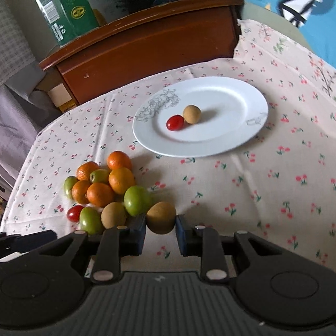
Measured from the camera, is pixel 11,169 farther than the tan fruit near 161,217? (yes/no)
yes

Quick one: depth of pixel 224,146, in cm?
21.4

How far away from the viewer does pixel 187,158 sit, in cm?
23.5

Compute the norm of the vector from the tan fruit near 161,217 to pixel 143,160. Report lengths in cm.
13.3

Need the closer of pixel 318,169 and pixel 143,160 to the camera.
pixel 318,169

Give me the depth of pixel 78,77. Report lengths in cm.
40.4

